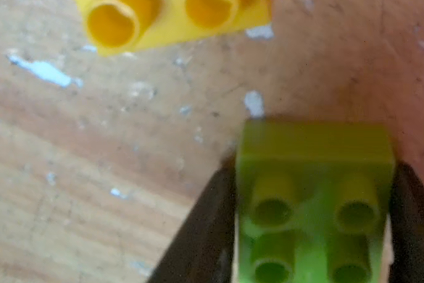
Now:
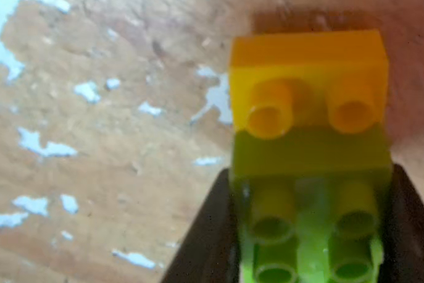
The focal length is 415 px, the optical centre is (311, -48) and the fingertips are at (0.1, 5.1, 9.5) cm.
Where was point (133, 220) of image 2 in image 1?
[34, 6]
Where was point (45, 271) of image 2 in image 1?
out of view
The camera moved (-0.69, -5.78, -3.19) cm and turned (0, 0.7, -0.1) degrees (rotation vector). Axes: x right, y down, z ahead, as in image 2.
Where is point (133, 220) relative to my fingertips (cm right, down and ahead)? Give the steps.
In image 1: (34, 6)
Lens distortion: small
With the camera's turn undone = (34, 6) rotated by (0, -0.7, 0.1) degrees = (27, 6)
Parallax in y = 6 - 220 = -214 px
Pixels from centre = 6 - (-48) = 54 px
Depth = (focal length * move down - pixels from centre * move ahead) / parallax = (415 * (-5.78) - 54 * (-3.19)) / (-214) = (-2398.7 - (-172.26)) / (-214) = -2226.44 / (-214) = 10.4 cm
Right of the camera ≈ -4.5 cm
Down from the camera ≈ 6.3 cm
From the fingertips = (right, down, depth) - fingertips = (-4.5, 6.3, 10.4) - (0.1, 5.1, 9.5) = (-4.6, 1.2, 0.9) cm
Between the fingers? maybe
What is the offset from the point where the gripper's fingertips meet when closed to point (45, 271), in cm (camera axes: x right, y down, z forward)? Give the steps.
In image 1: out of view, so can't triangulate
Estimated depth ≈ 11.8 cm
Right of the camera ≈ -7.6 cm
Down from the camera ≈ 8.5 cm
From the fingertips = (right, down, depth) - fingertips = (-7.6, 8.5, 11.8) - (0.1, 5.1, 9.5) = (-7.7, 3.4, 2.3) cm
Between the fingers? no
